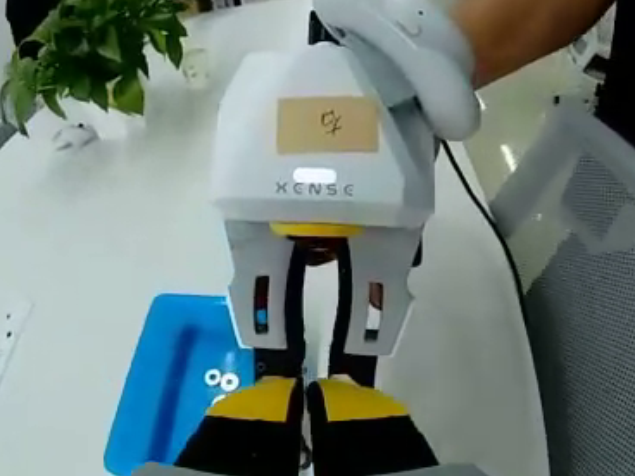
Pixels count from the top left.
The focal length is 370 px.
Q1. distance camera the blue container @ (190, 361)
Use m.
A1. 0.307

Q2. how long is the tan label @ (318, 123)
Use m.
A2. 0.026

